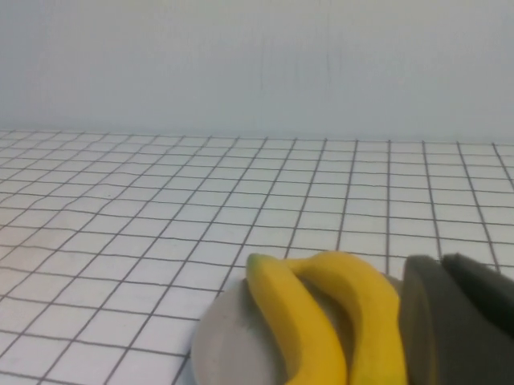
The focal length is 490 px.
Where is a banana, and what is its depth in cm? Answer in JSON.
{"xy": [303, 333], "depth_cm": 32.0}
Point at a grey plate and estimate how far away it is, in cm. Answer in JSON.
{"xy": [234, 350], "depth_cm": 36.6}
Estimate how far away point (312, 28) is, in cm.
71.7
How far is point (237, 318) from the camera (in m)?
0.397
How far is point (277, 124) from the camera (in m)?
0.800
